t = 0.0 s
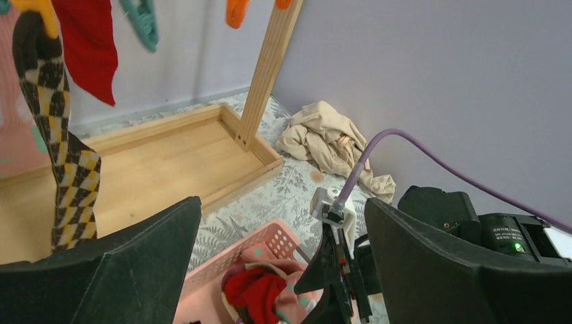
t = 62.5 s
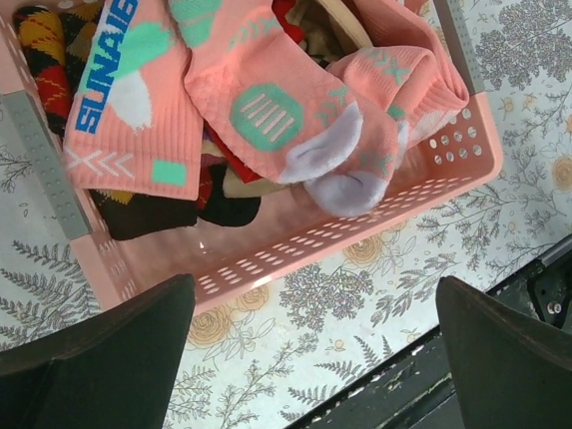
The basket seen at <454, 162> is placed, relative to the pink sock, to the right in this shot.
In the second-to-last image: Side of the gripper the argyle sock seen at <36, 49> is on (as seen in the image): left
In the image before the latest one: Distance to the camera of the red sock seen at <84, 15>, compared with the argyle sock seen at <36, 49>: farther.
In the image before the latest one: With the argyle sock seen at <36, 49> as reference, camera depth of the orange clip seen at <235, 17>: farther.
